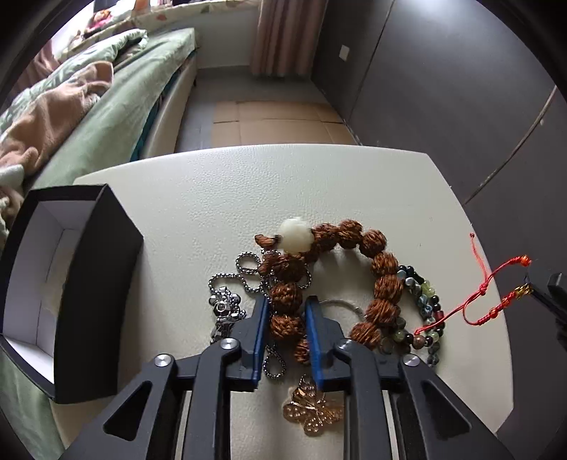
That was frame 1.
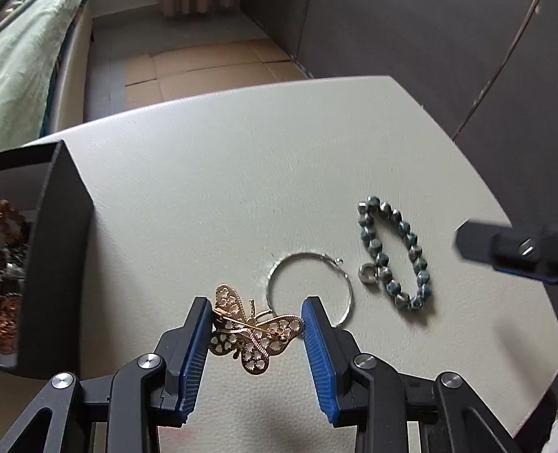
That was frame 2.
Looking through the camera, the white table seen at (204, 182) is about 190 millimetres away.
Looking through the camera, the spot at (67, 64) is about 526 millimetres away.
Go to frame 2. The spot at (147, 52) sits 1022 millimetres from the camera.
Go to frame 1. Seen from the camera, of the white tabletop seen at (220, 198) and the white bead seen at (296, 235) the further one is the white tabletop.
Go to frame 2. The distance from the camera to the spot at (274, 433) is 121 millimetres.
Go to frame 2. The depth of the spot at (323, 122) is 239 millimetres.
